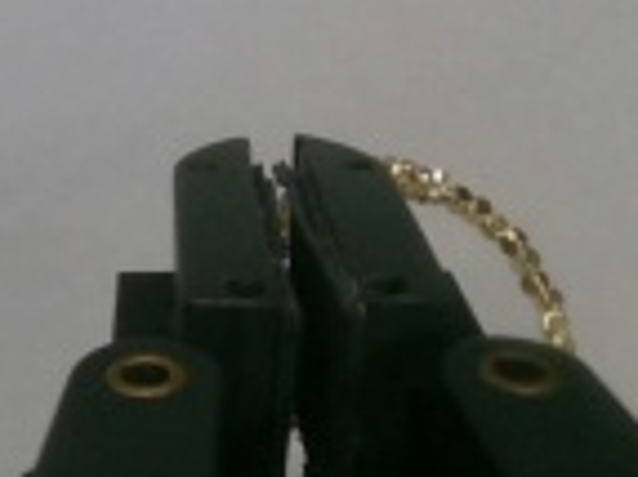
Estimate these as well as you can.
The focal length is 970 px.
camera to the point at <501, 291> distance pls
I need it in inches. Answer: 8.5
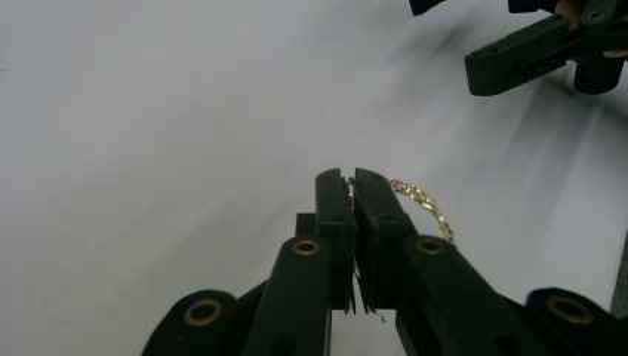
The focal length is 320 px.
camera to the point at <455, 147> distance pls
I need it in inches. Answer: 7.8
